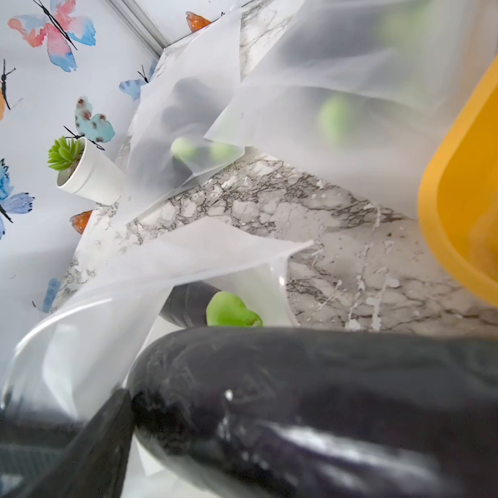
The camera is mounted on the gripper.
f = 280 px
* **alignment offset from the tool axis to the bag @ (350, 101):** 10.6 centimeters right, then 8.6 centimeters up
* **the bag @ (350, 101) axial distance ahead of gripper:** 18.2 centimeters
